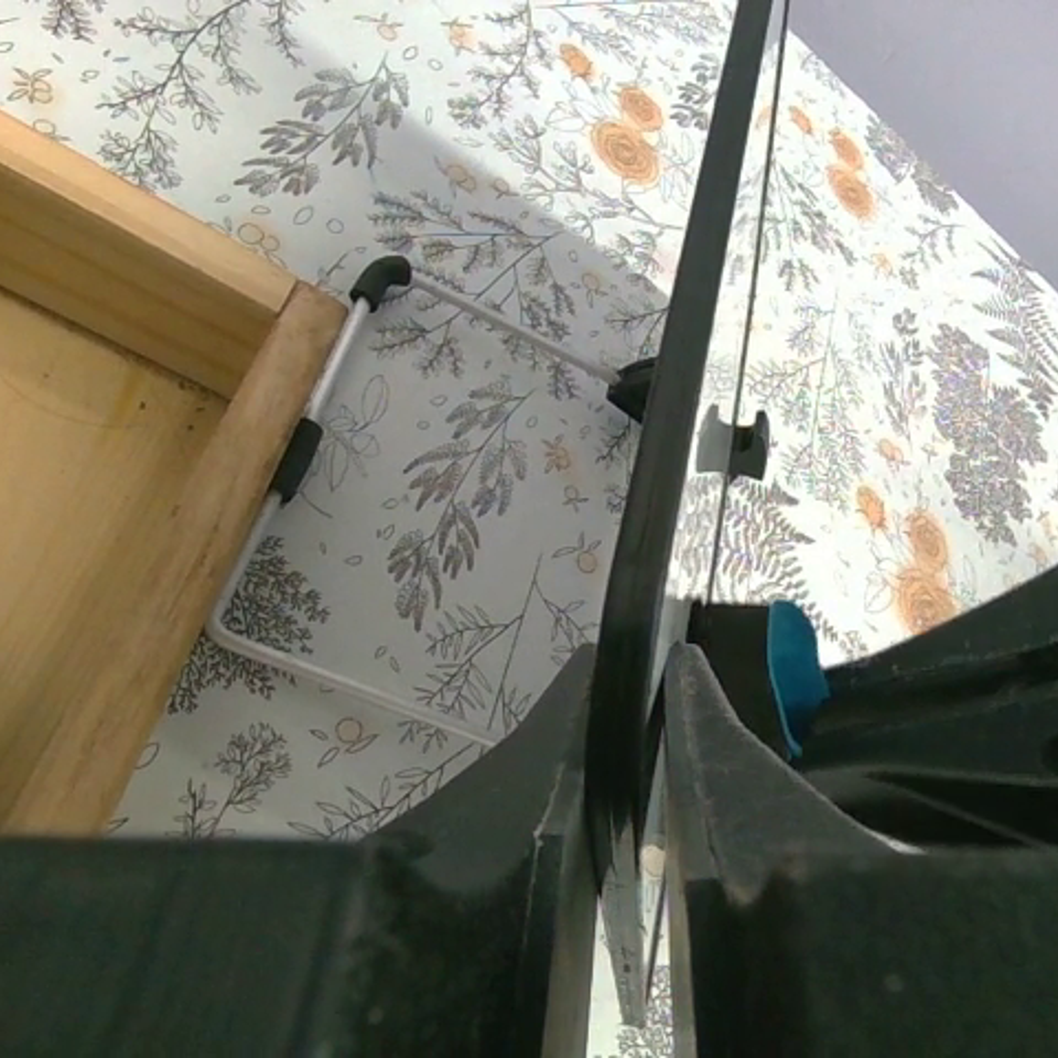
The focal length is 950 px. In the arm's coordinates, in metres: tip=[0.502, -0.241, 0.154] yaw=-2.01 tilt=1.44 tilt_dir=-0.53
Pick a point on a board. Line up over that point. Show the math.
Board: at (706, 309)
Spot straight below the gripper: (344, 842)
Gap right in the image: about -0.016 m, ignoring height (the point only appears right of the landing spot because of the viewpoint)
Gap up in the image: about 0.031 m
Image right, in the arm's axes = (cos(yaw), sin(yaw)) = (cos(-2.01), sin(-2.01)) = (-0.425, -0.905)
Image up, in the arm's axes = (-sin(yaw), cos(yaw)) = (0.905, -0.425)
Move = gap right * image right + gap up * image up = -0.016 * (-0.425, -0.905) + 0.031 * (0.905, -0.425) = (0.035, 0.001) m
New position = tip + move = (0.502, -0.241) + (0.035, 0.001) = (0.537, -0.240) m
Length of the move = sqrt(0.035^2 + 0.001^2) = 0.035 m
Lined up before moving (within 0.02 m)? 0.035 >= 0.02, so no
